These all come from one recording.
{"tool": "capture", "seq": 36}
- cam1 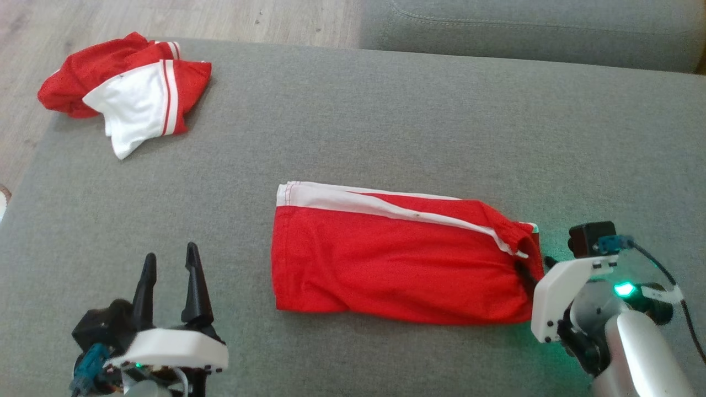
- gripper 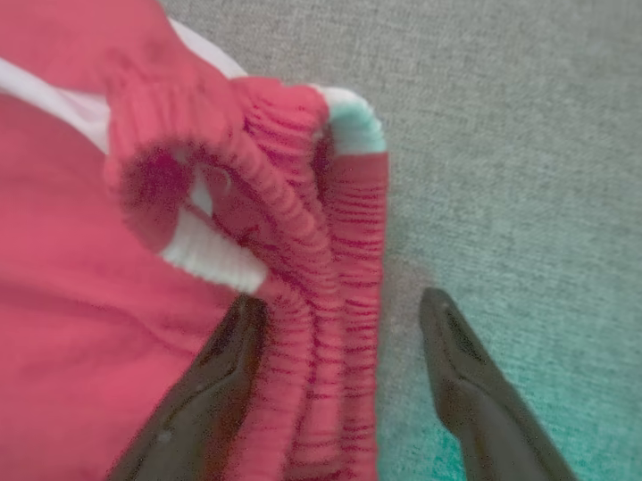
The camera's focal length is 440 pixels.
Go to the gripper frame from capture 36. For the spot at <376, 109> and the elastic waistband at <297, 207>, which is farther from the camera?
spot at <376, 109>
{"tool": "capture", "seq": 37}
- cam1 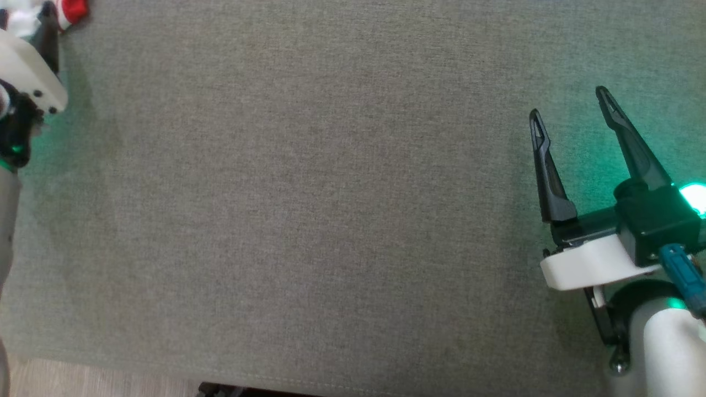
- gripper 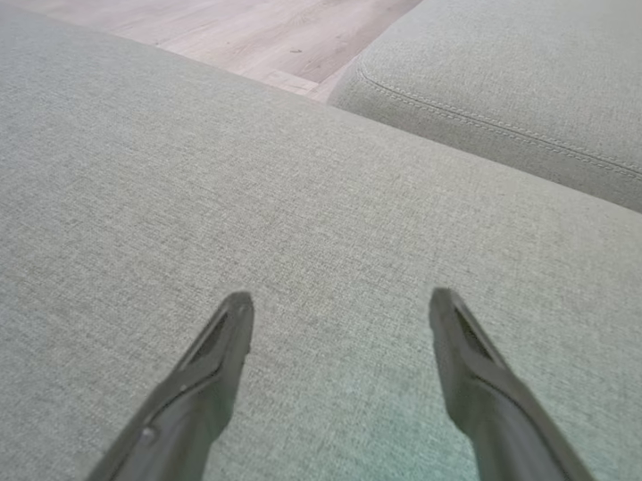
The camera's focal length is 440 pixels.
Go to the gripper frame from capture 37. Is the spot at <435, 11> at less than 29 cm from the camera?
nope
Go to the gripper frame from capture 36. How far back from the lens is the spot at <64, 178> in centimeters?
11.1
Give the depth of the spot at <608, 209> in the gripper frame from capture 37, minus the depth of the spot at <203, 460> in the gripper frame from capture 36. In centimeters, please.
19.3
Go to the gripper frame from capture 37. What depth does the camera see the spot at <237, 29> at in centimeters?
139.0
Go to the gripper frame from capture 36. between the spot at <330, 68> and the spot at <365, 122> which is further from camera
spot at <330, 68>
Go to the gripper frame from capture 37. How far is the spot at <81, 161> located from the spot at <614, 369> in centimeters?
24.2
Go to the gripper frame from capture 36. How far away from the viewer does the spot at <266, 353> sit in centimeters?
9.0
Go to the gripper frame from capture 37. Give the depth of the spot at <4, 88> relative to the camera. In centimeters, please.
25.8
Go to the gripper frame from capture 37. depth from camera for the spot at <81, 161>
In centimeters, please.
21.0
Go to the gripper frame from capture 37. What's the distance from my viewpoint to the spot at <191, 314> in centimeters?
15.1
